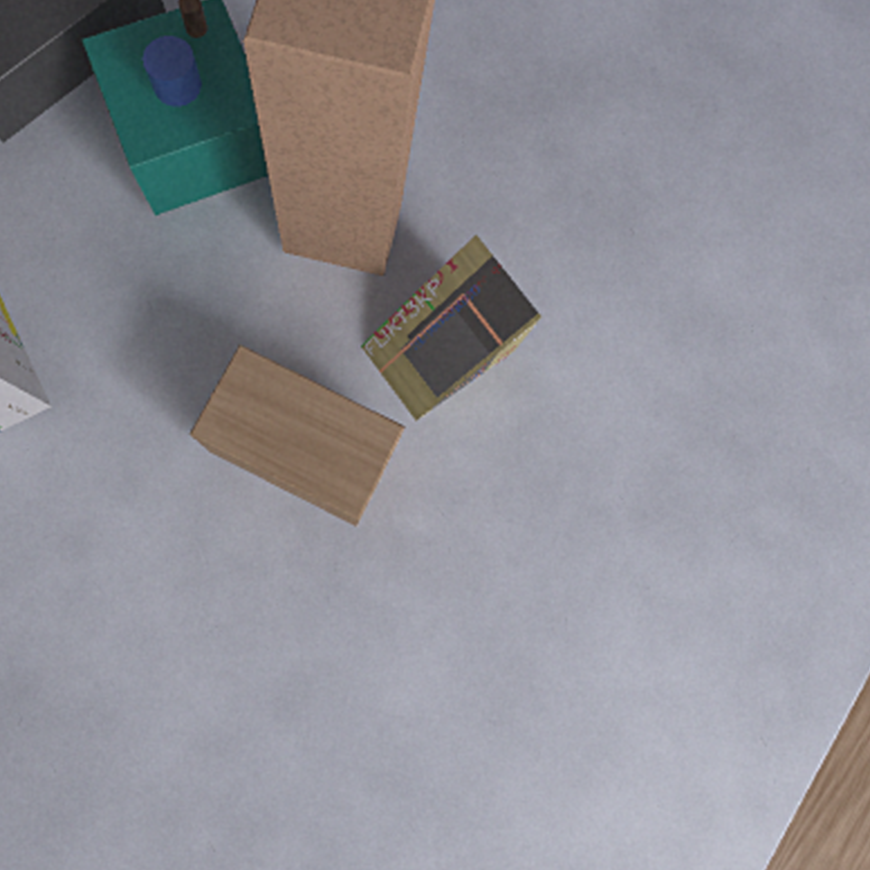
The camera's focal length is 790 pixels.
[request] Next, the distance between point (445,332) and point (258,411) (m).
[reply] Roughly 0.08 m.
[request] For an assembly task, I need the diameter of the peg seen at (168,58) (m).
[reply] Roughly 0.02 m.
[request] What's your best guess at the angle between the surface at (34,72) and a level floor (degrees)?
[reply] Roughly 90 deg.
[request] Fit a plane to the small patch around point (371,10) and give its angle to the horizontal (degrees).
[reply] Roughly 0 deg.
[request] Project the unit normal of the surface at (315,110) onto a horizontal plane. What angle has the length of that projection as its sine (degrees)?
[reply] Roughly 90 deg.
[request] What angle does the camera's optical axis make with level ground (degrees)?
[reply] Roughly 78 deg.
